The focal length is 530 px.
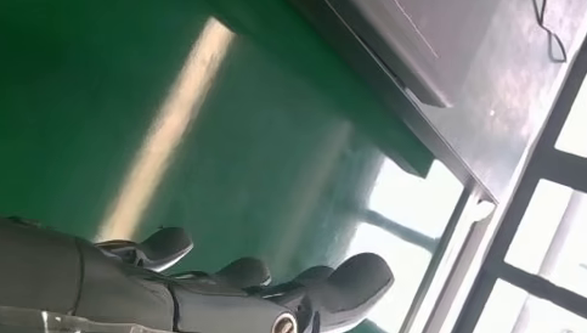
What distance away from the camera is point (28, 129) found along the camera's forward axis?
259 millimetres

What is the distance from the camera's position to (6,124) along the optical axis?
9.83 inches

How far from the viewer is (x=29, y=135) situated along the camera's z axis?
0.260 metres

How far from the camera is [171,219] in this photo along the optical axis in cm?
34.6

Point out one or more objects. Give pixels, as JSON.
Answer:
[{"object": "belt", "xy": [100, 60]}]

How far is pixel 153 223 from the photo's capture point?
0.337 metres

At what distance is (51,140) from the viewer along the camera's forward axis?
270 mm
